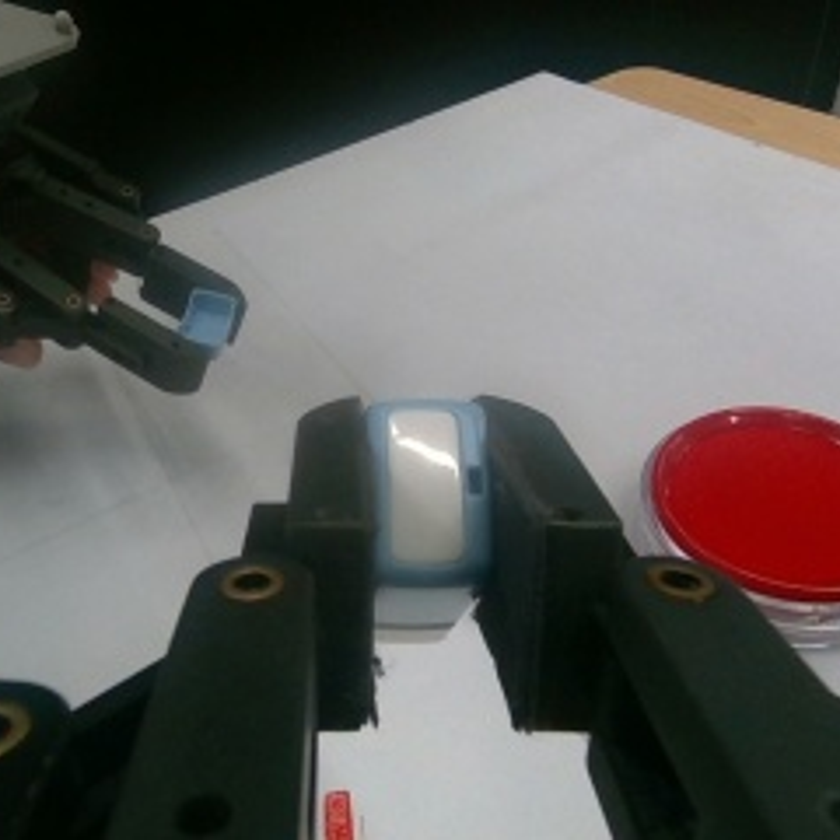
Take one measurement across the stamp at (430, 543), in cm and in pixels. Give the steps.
Physical size ≈ 3.0 cm
Endpoints: (426, 399), (434, 630)
Size in pixels = sqrt((434 - 426)^2 + (630 - 399)^2) = 231 px
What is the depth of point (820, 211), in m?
0.38
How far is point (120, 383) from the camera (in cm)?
37.5
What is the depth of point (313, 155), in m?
0.58
